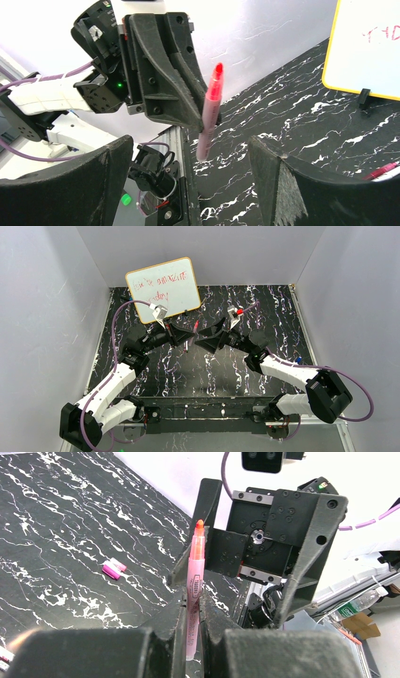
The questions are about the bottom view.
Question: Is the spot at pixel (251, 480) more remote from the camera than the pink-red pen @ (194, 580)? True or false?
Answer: true

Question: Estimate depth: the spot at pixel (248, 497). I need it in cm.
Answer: 21.3 centimeters

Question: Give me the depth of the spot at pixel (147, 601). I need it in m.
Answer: 0.456 meters

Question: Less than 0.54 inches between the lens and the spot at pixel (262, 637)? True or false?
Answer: false

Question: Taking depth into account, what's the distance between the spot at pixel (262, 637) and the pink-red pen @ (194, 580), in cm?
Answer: 10.2 centimeters

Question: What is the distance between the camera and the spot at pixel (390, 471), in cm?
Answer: 54.8 centimeters

